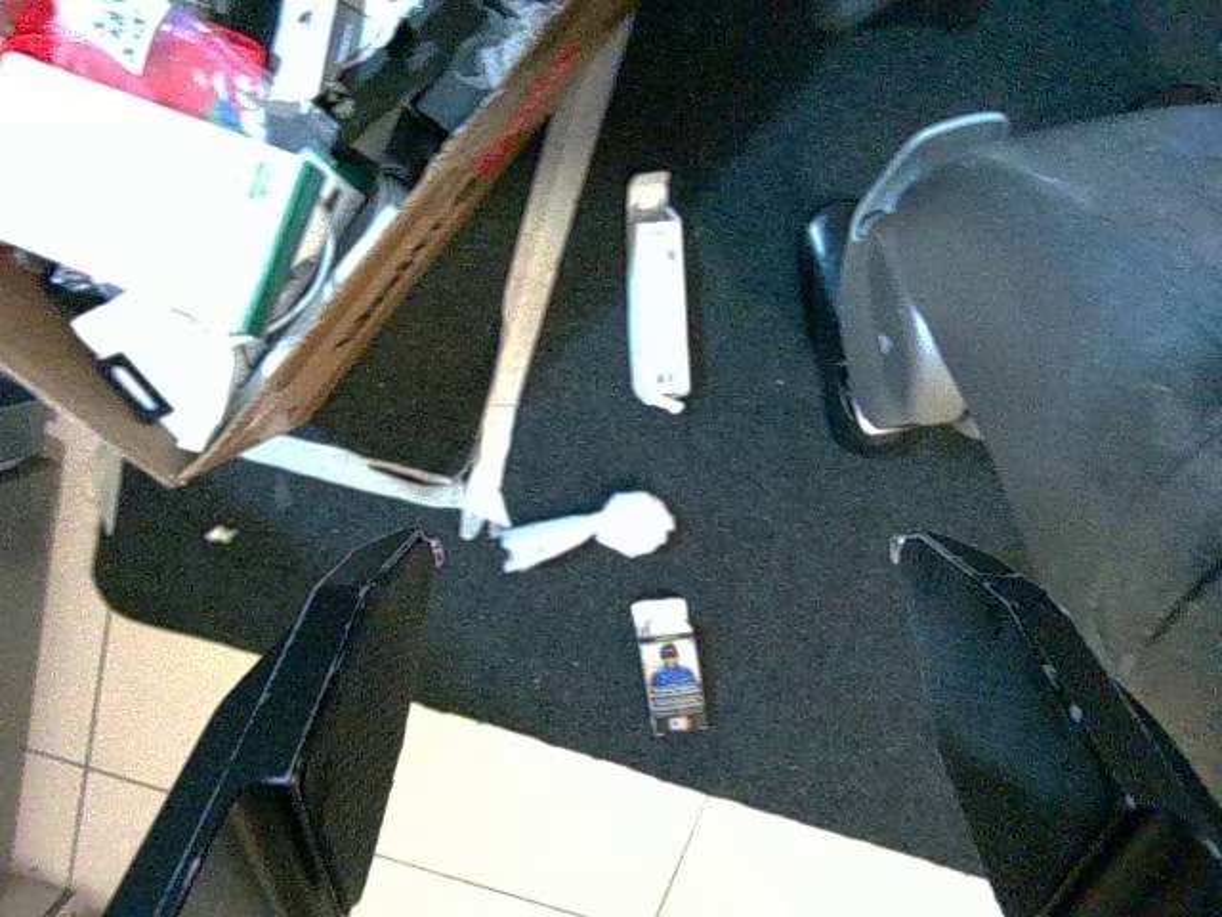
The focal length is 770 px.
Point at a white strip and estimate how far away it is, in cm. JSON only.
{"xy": [653, 291], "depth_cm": 56.5}
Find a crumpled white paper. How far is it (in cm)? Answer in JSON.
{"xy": [589, 530], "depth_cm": 62.3}
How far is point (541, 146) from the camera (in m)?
0.567
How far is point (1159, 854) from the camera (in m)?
0.066
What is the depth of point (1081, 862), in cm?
7.0
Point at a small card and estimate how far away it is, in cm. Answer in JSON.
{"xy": [669, 690], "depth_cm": 65.2}
